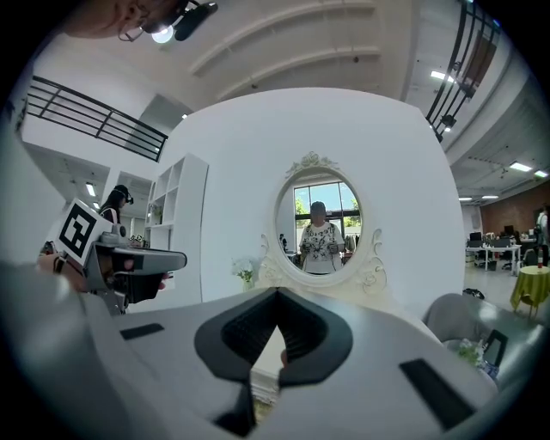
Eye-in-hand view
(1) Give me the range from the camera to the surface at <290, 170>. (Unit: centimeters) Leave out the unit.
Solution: 73.5
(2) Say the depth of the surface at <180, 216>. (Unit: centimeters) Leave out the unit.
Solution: 97.1
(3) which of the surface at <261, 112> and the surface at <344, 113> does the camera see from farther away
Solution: surface at <261, 112>
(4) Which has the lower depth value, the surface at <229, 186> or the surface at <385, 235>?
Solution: surface at <385, 235>
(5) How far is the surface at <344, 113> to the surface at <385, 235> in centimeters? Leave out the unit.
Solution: 79.2
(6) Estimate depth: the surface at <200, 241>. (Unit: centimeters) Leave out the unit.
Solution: 107.1
